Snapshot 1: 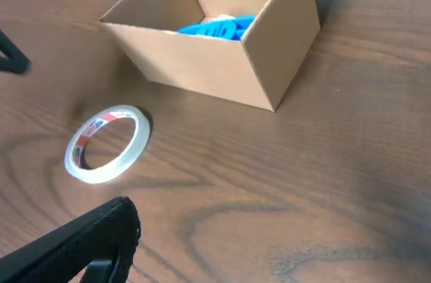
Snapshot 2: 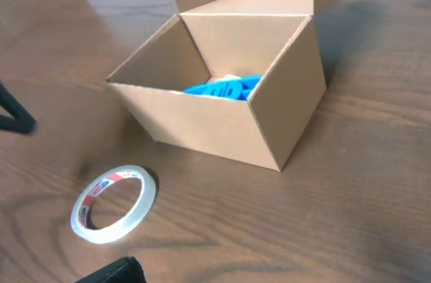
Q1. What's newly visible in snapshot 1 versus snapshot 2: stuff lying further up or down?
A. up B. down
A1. B

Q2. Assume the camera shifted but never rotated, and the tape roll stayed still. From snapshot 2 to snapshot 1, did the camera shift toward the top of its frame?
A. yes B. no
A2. B

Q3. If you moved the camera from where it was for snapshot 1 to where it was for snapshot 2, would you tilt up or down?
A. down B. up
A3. B

